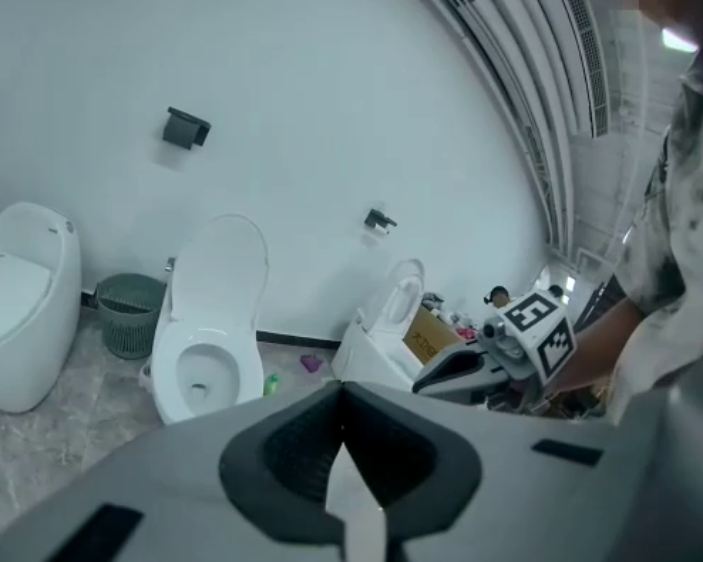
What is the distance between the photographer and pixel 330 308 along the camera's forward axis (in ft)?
5.169

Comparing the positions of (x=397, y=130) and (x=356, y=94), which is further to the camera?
(x=397, y=130)

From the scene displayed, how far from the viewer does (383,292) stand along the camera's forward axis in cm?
139.6

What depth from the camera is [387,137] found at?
3.745 feet

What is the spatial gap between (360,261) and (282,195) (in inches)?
27.35

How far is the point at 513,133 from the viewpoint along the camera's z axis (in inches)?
64.07

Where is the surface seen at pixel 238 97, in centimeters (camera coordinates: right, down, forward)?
(-50.8, -83.7, 71.3)

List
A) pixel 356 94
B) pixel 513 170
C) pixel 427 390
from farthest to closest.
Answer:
pixel 513 170 → pixel 356 94 → pixel 427 390

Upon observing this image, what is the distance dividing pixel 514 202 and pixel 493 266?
0.839 metres

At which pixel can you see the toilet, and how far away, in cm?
(201, 367), 75.5 cm

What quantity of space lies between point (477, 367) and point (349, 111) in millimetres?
1272

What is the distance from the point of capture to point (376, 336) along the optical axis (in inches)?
55.47

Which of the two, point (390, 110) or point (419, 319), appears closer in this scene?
point (390, 110)

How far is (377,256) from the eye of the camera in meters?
1.548

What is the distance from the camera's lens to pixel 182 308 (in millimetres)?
685

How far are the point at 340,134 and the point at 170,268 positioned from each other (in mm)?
1044

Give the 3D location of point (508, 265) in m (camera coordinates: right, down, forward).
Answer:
(2.301, -0.212, 2.765)

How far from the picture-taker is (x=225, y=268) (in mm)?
759
